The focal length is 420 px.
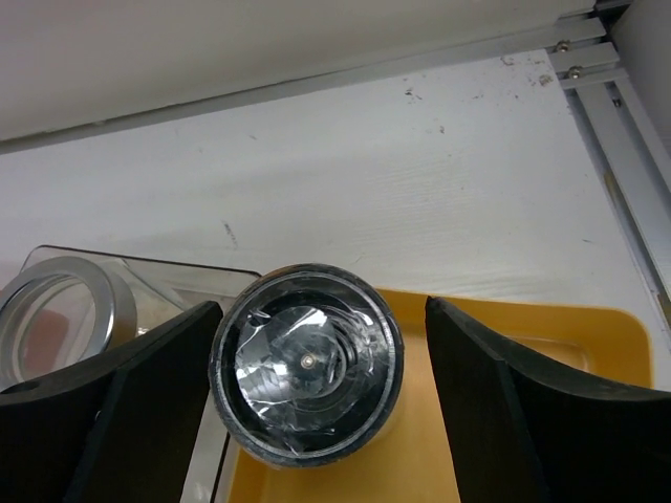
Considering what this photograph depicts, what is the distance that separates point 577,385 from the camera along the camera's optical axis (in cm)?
7.1

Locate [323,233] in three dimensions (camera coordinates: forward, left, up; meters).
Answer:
(0.292, 0.010, 0.015)

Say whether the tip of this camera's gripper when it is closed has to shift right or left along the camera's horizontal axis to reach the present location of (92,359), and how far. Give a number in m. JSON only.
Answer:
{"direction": "left", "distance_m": 0.049}

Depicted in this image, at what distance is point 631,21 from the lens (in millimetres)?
336

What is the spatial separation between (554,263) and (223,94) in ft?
0.998

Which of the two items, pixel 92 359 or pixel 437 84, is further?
pixel 437 84

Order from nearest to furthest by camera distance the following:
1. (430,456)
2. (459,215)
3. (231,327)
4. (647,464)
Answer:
(647,464) < (231,327) < (430,456) < (459,215)

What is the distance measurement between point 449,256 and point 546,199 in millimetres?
77

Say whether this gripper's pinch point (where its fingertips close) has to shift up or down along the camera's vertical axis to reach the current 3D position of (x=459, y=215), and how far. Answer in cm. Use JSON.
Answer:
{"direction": "up", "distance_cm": 4.6}

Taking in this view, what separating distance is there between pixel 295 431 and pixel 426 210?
19.9cm

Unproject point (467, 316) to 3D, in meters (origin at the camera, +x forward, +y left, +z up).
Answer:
(0.121, -0.038, -0.018)

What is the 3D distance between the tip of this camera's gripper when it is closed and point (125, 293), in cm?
9.6

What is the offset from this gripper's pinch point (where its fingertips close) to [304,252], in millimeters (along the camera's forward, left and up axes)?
(139, 18, 21)

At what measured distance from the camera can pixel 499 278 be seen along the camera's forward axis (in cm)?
25.9

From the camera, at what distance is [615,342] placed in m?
0.199

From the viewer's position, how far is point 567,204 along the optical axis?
271 mm

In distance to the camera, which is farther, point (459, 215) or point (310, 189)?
point (310, 189)

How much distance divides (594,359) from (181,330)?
0.213 meters

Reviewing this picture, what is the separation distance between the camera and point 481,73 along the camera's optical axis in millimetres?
324

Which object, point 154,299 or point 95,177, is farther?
point 95,177

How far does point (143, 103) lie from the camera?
37.5 cm

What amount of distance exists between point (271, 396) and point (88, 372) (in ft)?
0.179

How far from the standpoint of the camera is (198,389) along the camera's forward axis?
12.6cm

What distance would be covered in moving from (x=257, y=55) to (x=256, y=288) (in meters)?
0.277

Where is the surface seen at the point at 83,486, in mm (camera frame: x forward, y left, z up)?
(70, 44, -40)

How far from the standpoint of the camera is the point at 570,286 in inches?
9.85

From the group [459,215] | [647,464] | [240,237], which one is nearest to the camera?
[647,464]
